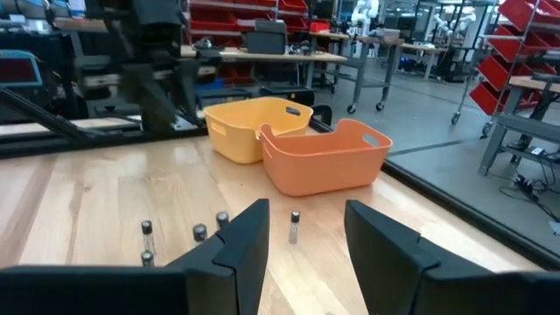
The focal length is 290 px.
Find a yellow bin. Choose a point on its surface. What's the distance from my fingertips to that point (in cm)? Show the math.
Where the fingertips would meet: pixel (309, 207), depth ≈ 10.9 cm
Yellow bin: pixel (236, 118), depth ≈ 61.6 cm
Ahead = object depth - fingertip depth = 61.6 - 10.9 = 50.7 cm
Right of the fingertips ≈ -10.9 cm
Down from the fingertips ≈ -10.6 cm
Straight-line distance = √(ahead² + right² + down²) = √(50.7² + (-10.9)² + (-10.6)²) = 52.9 cm
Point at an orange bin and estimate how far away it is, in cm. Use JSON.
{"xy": [325, 162], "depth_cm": 42.1}
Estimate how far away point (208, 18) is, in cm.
322.4
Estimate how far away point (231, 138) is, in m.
0.496
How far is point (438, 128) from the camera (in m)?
3.549
